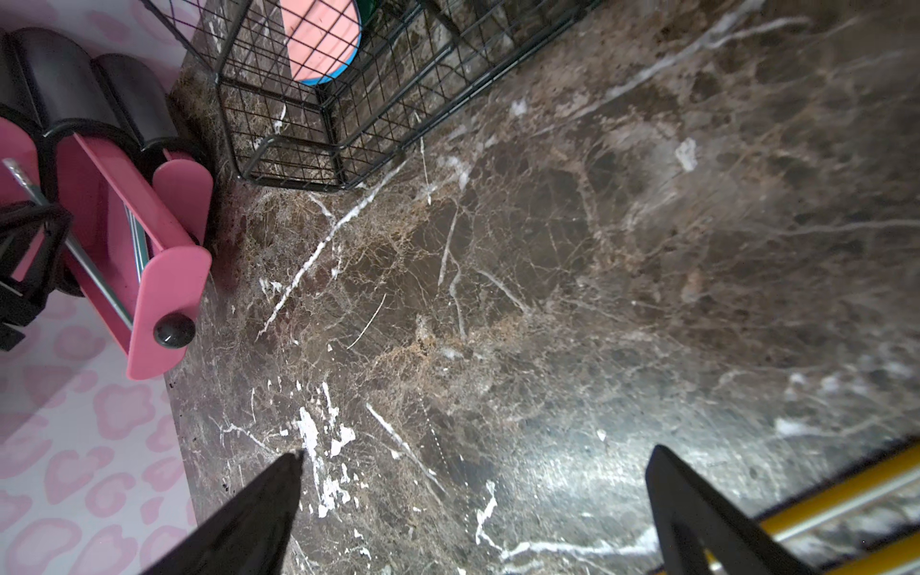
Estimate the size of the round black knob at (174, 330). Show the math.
Physical size: about 3.2 cm
Edge pixels: (174, 313), (174, 348)
Size in the image = 348 - 313 = 35 px
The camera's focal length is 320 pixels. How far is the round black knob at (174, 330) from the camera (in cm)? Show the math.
Distance = focal length * physical size / size in the image = 320 * 3.2 / 35 = 29.3 cm
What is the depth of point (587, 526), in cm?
16.5
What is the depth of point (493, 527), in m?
0.20
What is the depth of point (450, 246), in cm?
19.5
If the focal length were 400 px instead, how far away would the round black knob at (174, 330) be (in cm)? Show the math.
Distance = focal length * physical size / size in the image = 400 * 3.2 / 35 = 36.6 cm
